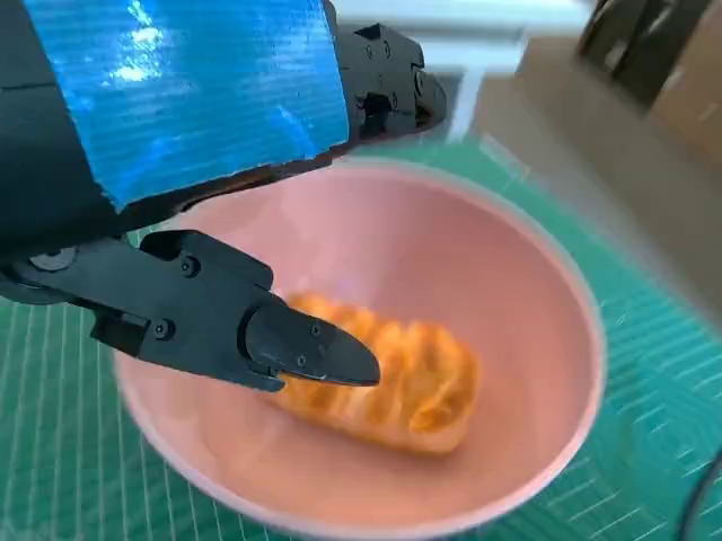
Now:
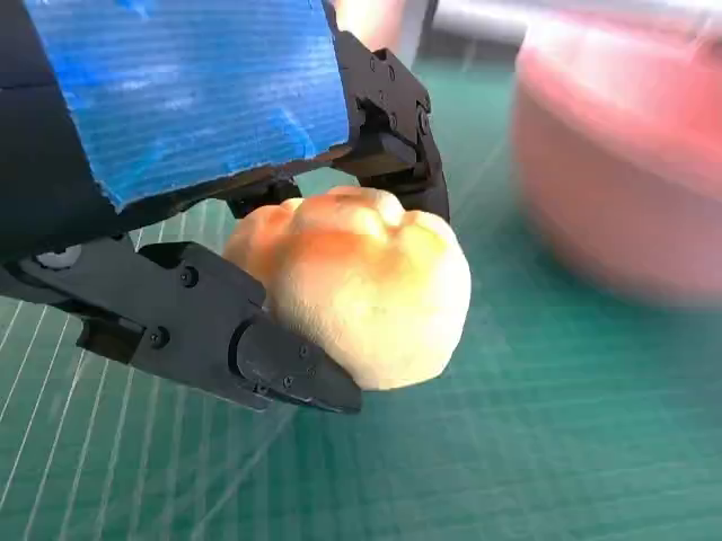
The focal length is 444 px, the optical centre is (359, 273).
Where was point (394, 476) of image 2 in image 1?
out of view
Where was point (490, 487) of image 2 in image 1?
out of view
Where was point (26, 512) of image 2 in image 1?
out of view
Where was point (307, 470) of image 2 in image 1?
out of view
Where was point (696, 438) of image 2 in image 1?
out of view
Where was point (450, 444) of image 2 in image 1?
out of view
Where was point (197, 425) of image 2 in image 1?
out of view
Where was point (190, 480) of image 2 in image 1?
out of view
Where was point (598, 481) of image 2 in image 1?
out of view
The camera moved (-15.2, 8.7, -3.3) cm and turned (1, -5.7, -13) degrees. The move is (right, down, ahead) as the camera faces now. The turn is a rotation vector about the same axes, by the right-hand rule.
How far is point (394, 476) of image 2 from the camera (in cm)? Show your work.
In image 1: out of view, so can't triangulate
Depth ≈ 16.2 cm
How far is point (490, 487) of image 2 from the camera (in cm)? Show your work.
In image 1: out of view, so can't triangulate
Depth ≈ 16.6 cm
